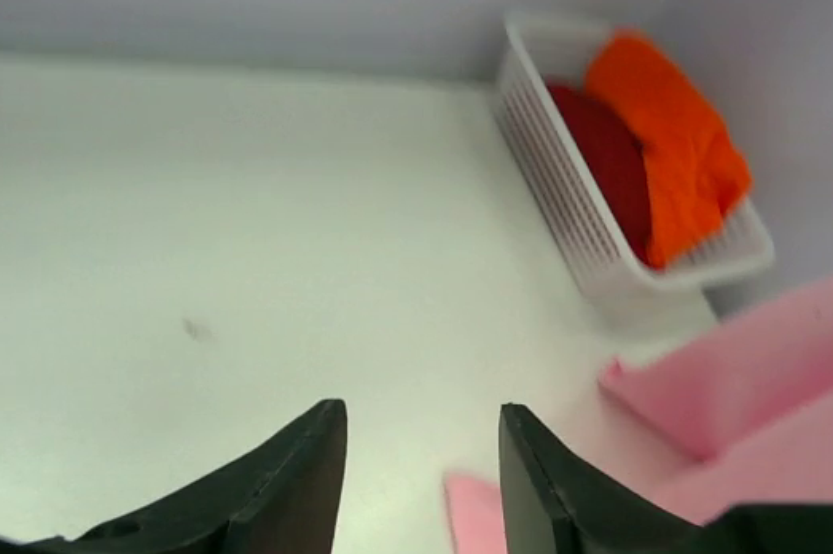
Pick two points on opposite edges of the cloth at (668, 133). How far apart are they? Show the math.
Actual span ≈ 27.0 cm
Endpoints: (631, 32), (707, 237)
Span in pixels = sqrt((707 - 631)^2 + (237 - 32)^2) = 219 px
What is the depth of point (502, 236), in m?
0.67
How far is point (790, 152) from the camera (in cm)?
72.9
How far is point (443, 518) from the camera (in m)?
0.50
